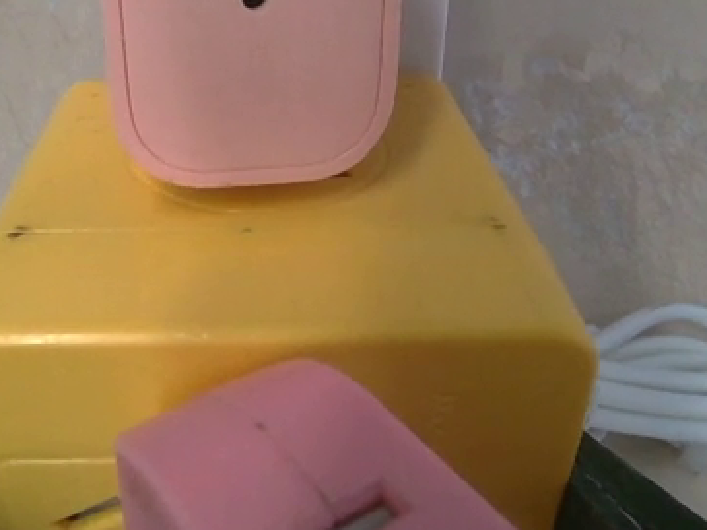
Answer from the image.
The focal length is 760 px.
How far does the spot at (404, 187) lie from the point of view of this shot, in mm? around 83 millimetres
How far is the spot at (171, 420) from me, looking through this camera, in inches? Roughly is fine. around 2 inches
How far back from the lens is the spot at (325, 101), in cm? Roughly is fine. around 7 centimetres
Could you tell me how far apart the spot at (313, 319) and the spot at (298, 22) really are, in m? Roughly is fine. around 0.03 metres
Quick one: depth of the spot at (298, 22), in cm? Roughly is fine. around 7 centimetres
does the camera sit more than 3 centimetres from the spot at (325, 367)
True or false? true
